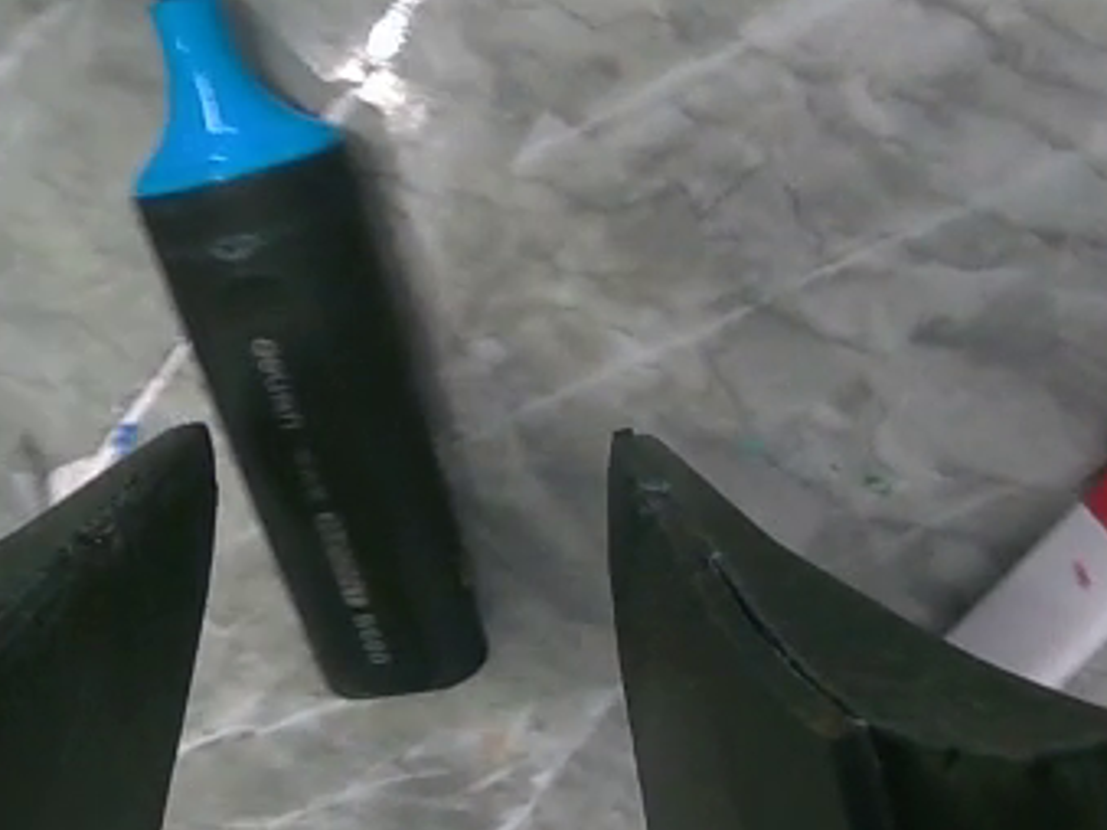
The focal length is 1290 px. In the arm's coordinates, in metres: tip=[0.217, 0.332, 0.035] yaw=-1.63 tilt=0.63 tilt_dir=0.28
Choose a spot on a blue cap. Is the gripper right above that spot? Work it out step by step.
Blue cap: at (233, 129)
Where the gripper would land: (432, 422)
Offset right in the image ≈ -0.021 m
Offset up in the image ≈ 0.037 m
Image right, in the arm's axes = (cos(yaw), sin(yaw)) = (cos(-1.63), sin(-1.63)) = (-0.059, -0.998)
Image up, in the arm's axes = (-sin(yaw), cos(yaw)) = (0.998, -0.059)
Move = offset right × image right + offset up × image up = -0.021 × (-0.059, -0.998) + 0.037 × (0.998, -0.059) = (0.038, 0.019) m
Goal = tip + move = (0.217, 0.332) + (0.038, 0.019) = (0.255, 0.351) m
Distance to move = √(0.038² + 0.019²) = 0.042 m
Lined up (within 0.02 m)? 0.042 ≥ 0.02, so no
